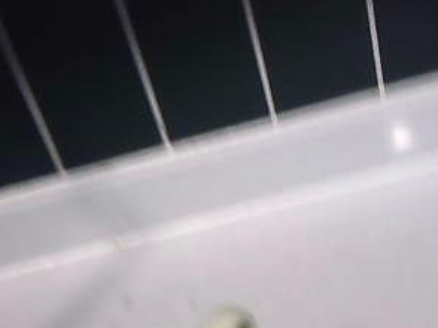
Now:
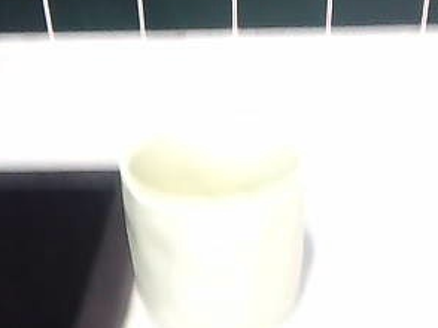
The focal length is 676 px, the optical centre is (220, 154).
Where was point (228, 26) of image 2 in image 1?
[159, 143]
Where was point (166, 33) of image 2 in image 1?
[89, 167]
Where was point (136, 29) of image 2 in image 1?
[53, 171]
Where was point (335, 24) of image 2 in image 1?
[281, 110]
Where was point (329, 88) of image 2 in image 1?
[294, 182]
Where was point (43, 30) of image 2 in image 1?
out of view
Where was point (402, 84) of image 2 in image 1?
[376, 157]
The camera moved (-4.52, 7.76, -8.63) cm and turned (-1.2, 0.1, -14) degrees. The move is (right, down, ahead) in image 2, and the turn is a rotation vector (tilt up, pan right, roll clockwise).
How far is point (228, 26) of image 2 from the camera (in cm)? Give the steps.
In image 1: (159, 143)
Lens distortion: small
With the camera's turn undone = (159, 143) rotated by (1.2, -0.1, 14) degrees = (164, 114)
Parallax in y = 114 − 26 = 88 px
Pixels from centre = 114 − 154 = -40 px
Depth = (focal length × move down − pixels from centre × move ahead) ÷ parallax = (676 × 7.76 − (-40) × (-8.63)) ÷ 88 = (5245.76 − 345.2) ÷ 88 = 4900.56 ÷ 88 = 55.7 cm
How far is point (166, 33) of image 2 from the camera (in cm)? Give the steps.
In image 1: (89, 167)
Lens distortion: small
With the camera's turn undone = (89, 167) rotated by (1.2, -0.1, 14) degrees = (90, 121)
Parallax in y = 121 − 33 = 88 px
Pixels from centre = 121 − 154 = -33 px
Depth = (focal length × move down − pixels from centre × move ahead) ÷ parallax = (676 × 7.76 − (-33) × (-8.63)) ÷ 88 = (5245.76 − 284.79) ÷ 88 = 4960.97 ÷ 88 = 56.4 cm
